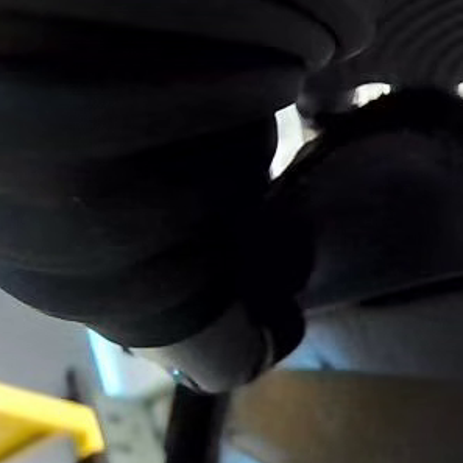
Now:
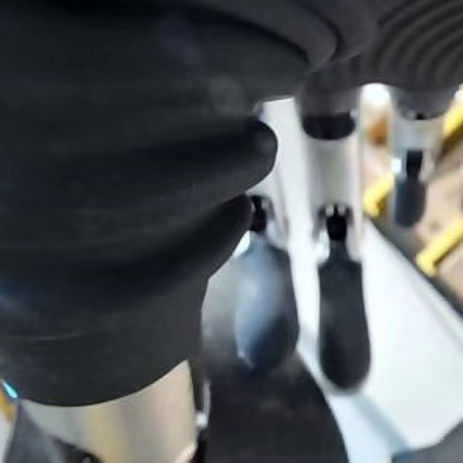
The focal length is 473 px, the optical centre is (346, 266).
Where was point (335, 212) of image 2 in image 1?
moved
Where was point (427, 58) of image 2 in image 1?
on the gripper
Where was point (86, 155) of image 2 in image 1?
on the gripper
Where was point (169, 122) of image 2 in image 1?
on the gripper
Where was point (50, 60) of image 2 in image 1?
on the gripper
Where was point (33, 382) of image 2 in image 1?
on the gripper
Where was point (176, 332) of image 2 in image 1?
on the gripper
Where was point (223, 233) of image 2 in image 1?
on the gripper
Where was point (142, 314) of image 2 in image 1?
on the gripper
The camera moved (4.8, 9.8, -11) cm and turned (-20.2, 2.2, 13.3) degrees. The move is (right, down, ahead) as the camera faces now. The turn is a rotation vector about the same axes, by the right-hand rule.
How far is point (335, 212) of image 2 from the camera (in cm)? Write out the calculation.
In image 1: it moved, so can't triangulate
Depth ≈ 14.2 cm
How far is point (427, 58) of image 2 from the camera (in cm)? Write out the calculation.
In image 1: it moves with the camera, so can't triangulate
Depth ≈ 8.8 cm
